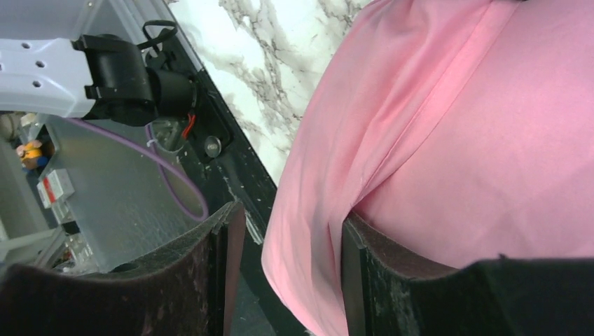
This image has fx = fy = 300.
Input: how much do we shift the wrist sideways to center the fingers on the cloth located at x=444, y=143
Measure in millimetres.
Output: right 66 millimetres
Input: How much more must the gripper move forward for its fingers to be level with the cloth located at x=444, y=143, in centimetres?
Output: 0.8 centimetres
